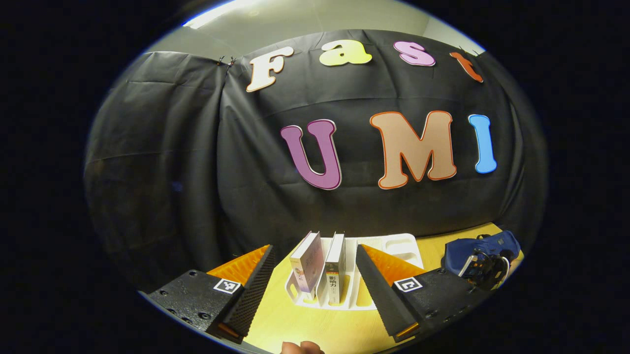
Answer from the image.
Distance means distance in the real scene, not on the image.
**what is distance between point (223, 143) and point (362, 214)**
764 mm

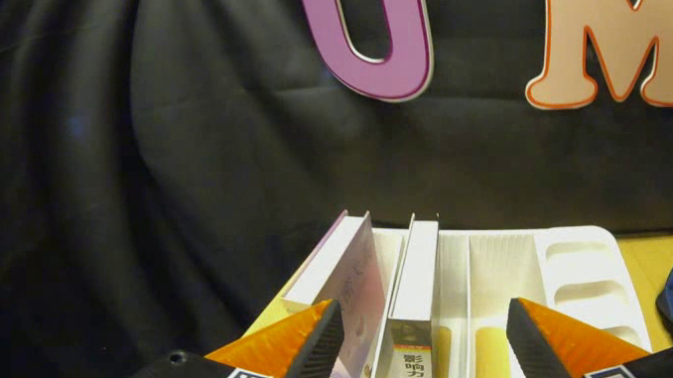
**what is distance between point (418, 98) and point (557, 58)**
233 mm

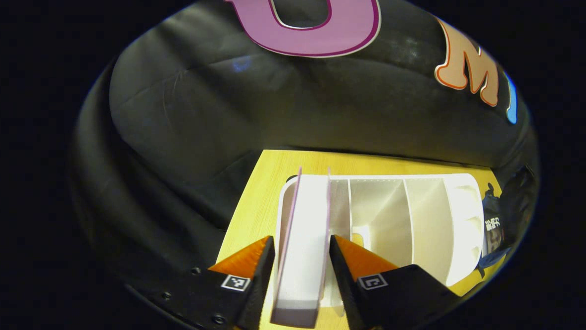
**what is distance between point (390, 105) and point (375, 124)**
66 mm

